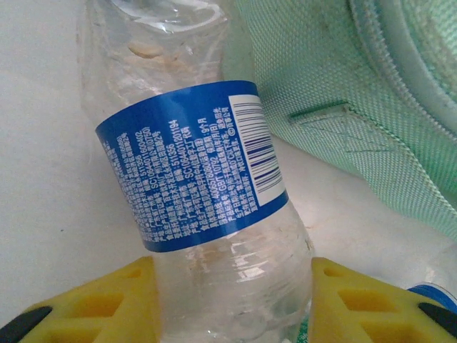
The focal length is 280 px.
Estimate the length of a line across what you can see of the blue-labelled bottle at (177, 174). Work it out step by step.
Actual size ~ 4.6 cm
Edges: (123, 191), (272, 146)
Size in pixels = sqrt((272 - 123)**2 + (191 - 146)**2) = 156 px
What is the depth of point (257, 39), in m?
0.097
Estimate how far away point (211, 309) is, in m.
0.077
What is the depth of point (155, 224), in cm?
7.8
